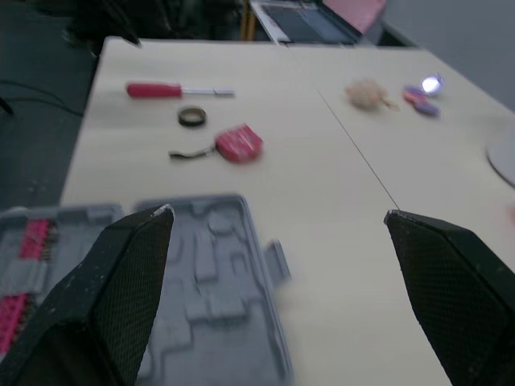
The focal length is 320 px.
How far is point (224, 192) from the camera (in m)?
0.379
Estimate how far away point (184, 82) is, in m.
0.556
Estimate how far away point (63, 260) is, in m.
0.290
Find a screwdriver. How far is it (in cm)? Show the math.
Position in the image: (138, 90)
Edges: (126, 90), (232, 90)
Apparent size = 232 - 126 = 106 px
Physical size ~ 17.2 cm
Distance from the camera = focal length * physical size / apparent size = 320 * 17.2 / 106 = 51.9 cm
